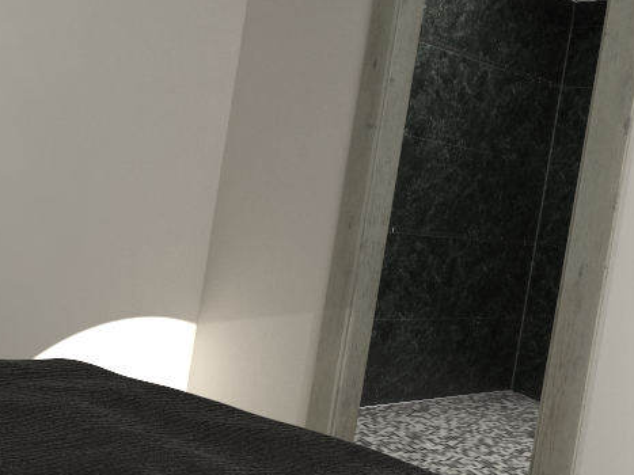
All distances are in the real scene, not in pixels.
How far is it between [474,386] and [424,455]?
1.97 metres

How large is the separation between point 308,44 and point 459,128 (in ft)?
6.72

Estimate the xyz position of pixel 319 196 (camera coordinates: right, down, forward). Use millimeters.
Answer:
(19, -184, 5450)

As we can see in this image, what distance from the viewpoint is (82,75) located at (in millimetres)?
5380

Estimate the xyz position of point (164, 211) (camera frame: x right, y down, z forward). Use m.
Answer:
(-0.67, -0.12, 5.82)

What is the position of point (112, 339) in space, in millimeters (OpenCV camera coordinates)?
(-884, 460, 5723)

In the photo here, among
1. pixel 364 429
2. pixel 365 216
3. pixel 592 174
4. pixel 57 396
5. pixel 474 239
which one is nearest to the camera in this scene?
pixel 57 396

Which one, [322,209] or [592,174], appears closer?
[592,174]

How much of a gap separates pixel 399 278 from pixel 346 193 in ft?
6.61

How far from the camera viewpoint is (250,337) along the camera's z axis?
5.75 m

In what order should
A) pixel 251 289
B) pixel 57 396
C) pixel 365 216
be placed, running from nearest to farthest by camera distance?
pixel 57 396, pixel 365 216, pixel 251 289

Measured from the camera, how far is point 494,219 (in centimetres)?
789

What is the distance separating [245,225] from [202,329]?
57cm

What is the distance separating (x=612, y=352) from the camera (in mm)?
4138

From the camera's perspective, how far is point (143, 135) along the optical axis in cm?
566

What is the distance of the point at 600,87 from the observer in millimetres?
4243

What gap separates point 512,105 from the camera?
783 centimetres

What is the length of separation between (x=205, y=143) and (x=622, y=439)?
2.68 metres

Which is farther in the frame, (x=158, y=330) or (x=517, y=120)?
(x=517, y=120)

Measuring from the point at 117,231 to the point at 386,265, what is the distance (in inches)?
76.0

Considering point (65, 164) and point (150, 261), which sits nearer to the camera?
point (65, 164)

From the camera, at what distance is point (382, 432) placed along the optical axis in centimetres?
655

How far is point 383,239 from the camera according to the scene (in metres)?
5.29
